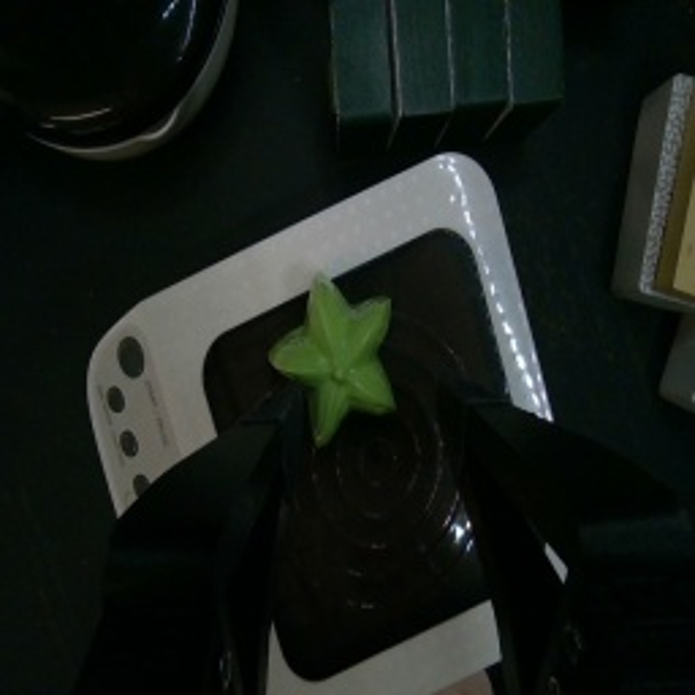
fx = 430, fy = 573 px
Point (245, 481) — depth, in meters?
0.086 meters
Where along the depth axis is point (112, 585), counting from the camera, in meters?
0.070 meters
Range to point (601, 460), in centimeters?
8.4 centimeters
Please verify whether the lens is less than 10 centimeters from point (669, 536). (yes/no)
Yes
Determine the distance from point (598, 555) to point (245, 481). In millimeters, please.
65 millimeters
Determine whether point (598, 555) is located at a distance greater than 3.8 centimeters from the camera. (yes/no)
Yes
